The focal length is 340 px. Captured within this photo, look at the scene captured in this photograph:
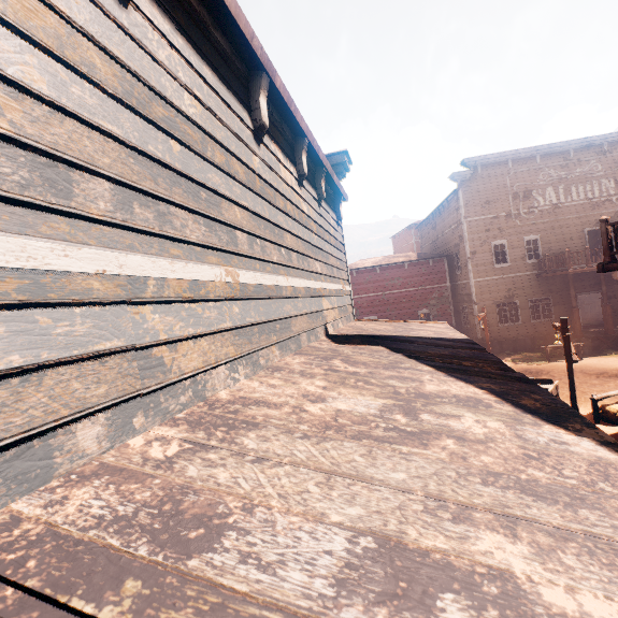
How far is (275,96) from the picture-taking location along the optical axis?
3781 millimetres

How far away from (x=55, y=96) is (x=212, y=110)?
1.44 m

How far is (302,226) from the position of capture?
477cm

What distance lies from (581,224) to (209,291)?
2731 centimetres

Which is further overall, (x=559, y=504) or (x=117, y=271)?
(x=117, y=271)

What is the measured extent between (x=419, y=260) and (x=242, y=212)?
81.2 feet

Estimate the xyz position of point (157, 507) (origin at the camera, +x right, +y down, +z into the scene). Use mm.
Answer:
(-471, 616, 1063)

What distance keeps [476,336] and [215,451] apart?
24617 millimetres

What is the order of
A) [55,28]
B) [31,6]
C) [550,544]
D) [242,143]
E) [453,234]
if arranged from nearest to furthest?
[550,544] < [31,6] < [55,28] < [242,143] < [453,234]

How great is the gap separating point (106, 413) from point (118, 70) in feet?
5.41

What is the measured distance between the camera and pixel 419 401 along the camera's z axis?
2426 mm

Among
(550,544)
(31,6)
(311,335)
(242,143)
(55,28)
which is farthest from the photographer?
(311,335)

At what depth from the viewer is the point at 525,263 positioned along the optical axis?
22.5 meters

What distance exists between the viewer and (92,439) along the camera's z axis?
1.31 meters

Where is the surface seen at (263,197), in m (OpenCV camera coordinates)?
(-0.45, -1.11, 3.40)

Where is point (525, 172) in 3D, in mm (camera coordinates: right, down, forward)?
(13901, -8813, 22357)

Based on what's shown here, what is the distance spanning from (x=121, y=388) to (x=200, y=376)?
600mm

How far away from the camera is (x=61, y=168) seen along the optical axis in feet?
4.36

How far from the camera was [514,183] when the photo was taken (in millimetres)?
22444

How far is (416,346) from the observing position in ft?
15.9

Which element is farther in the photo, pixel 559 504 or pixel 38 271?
pixel 559 504

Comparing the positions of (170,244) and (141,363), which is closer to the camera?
(141,363)

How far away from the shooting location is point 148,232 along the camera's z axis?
5.73 ft
